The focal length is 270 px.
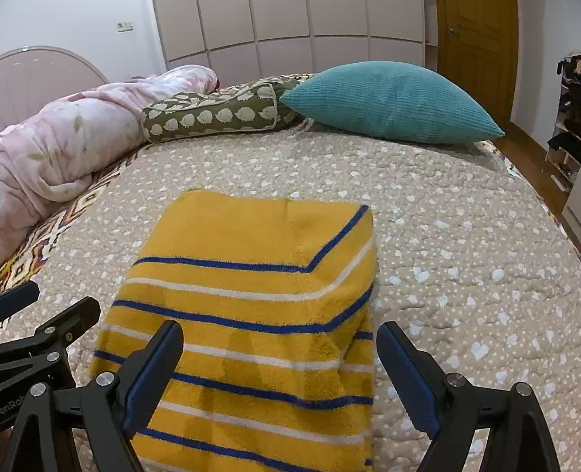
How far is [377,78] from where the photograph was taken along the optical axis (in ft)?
1.40

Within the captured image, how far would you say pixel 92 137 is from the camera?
0.48 meters

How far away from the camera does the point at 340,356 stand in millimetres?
127

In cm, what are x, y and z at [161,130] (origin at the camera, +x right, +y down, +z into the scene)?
(-32.0, -27.0, 58.3)

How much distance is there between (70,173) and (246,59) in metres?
1.80

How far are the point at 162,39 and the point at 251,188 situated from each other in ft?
7.57

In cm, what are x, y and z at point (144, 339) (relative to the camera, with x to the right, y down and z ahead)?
(-9.6, 6.7, 14.7)

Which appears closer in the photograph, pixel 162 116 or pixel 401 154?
pixel 401 154

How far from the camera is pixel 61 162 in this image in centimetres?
42.3

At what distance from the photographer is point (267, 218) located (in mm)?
218

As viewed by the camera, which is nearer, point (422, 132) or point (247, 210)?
point (247, 210)

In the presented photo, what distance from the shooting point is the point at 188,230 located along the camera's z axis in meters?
0.22

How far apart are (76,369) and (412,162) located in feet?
1.70

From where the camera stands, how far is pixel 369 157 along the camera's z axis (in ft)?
1.35

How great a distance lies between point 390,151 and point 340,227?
28.0 centimetres

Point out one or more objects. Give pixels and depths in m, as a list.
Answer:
- olive patterned bolster (214, 116): 0.536 m
- yellow striped garment (258, 319): 0.154 m
- teal cushion (389, 101): 0.412 m

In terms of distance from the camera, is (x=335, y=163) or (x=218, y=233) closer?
(x=218, y=233)

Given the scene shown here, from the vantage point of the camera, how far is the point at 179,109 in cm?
56.2
